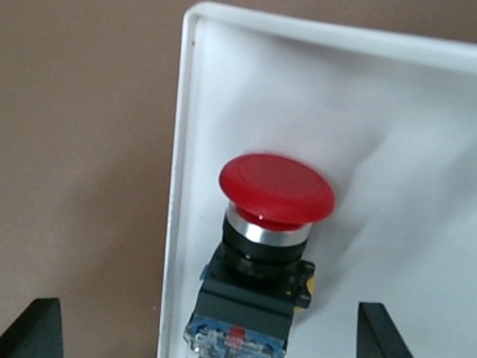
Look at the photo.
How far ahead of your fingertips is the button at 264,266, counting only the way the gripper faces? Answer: Approx. 1 cm.
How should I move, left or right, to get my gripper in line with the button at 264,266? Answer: From what I can see, right.
